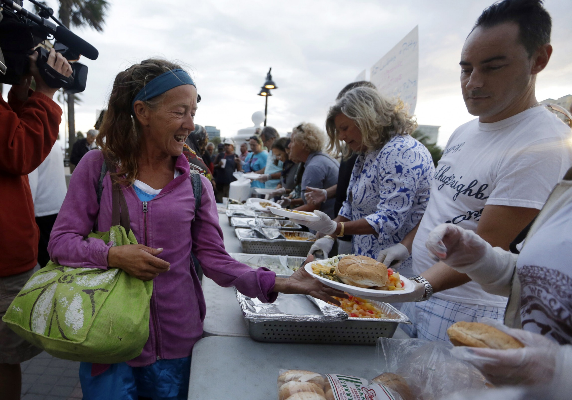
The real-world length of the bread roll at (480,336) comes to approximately 11.5 centimetres.
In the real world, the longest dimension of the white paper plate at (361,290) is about 25.9 centimetres.
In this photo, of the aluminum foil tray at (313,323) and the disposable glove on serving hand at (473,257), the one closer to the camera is the disposable glove on serving hand.
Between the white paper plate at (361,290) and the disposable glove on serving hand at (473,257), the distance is 26.7 centimetres.
